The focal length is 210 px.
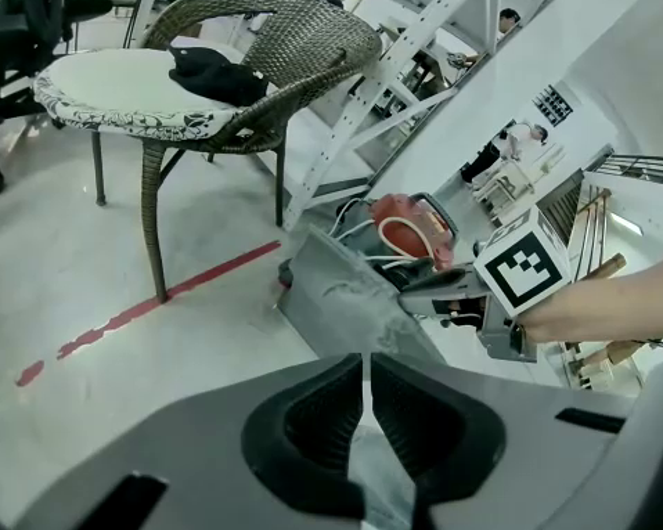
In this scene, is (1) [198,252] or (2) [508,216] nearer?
(1) [198,252]

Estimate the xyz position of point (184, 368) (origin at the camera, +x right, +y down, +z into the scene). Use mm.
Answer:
(-330, 230, 403)

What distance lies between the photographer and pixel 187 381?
39.3 cm

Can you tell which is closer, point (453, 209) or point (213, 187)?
point (213, 187)

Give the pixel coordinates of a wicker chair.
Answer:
(237, 58)

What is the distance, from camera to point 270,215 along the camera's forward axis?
2.495ft

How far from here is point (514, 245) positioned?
0.13m

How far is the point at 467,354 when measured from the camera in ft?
2.82

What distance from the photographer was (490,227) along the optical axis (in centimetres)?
219.5

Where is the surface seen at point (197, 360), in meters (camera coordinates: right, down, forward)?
(-0.309, 0.217, 0.427)

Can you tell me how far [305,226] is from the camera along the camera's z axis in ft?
2.69

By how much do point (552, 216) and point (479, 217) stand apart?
5.977ft

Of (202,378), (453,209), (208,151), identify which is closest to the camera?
(208,151)

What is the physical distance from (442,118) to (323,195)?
1.920ft

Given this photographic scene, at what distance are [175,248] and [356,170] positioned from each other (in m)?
0.83

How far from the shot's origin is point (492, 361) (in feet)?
2.96

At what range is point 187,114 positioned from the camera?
185 mm

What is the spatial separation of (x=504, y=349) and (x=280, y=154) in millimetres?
616
